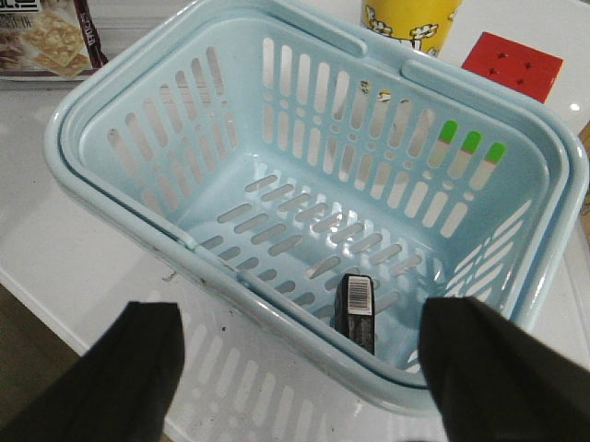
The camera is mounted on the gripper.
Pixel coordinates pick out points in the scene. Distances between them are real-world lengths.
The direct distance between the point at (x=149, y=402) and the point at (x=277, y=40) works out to 35 centimetres.
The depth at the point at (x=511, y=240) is 30 centimetres.
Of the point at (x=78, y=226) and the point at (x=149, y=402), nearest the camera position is the point at (x=149, y=402).
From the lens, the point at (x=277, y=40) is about 38 centimetres away.
